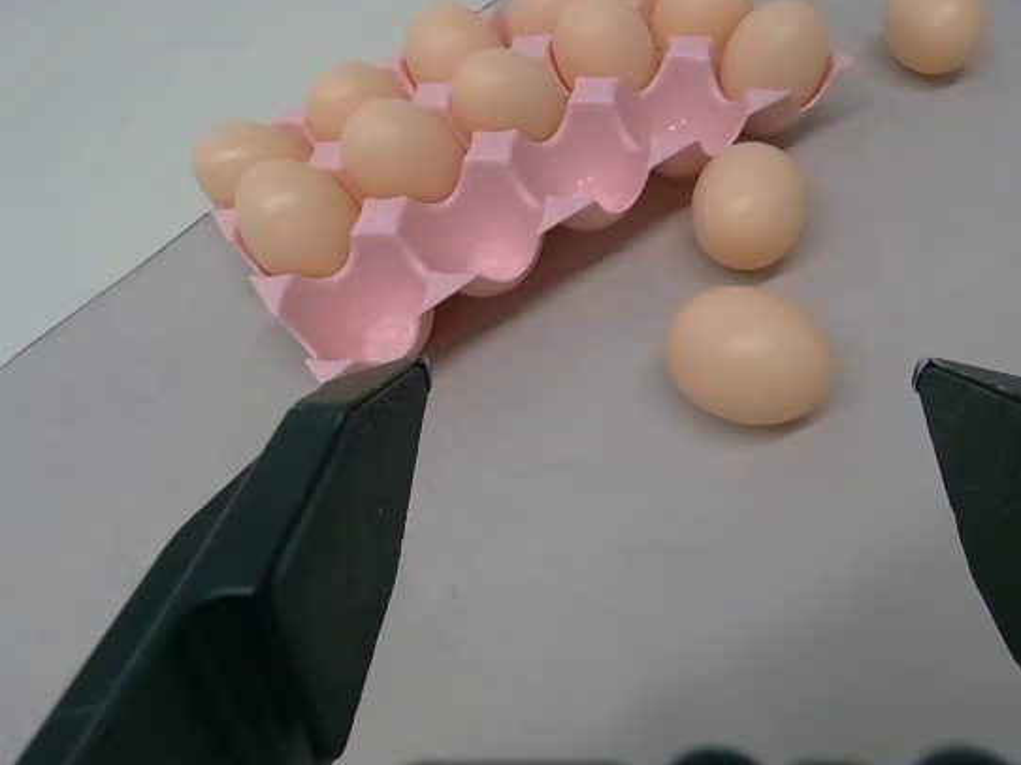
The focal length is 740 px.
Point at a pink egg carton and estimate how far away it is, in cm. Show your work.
Pixel: (471, 244)
Opposite edges: (265, 300), (827, 88)
Apparent size = √((827 - 265)² + (300 - 88)²) = 601 px
True size ≈ 21.4 cm
Depth = focal length · true size / apparent size = 740 · 21.4 / 601 = 26.3 cm
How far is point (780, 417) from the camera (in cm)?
19.4
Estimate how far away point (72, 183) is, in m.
0.34
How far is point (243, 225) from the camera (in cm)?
24.7
